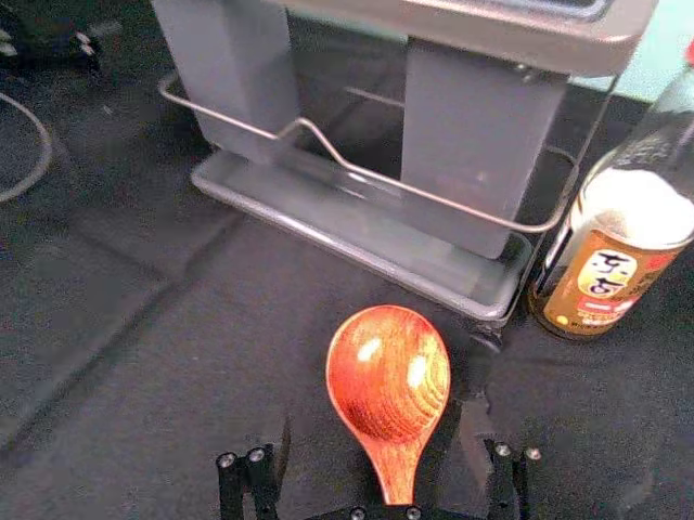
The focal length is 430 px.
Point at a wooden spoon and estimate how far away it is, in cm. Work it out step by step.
Position in the image: (389, 374)
Edge pixels: (348, 427), (450, 373)
Size in the image = √((450 − 348)² + (427 − 373)²) = 115 px
Physical size ≈ 5.4 cm
Depth = focal length × physical size ÷ size in the image = 430 × 5.4 ÷ 115 = 20.2 cm
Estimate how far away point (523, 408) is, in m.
0.217
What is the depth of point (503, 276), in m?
0.242
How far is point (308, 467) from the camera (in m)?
0.209
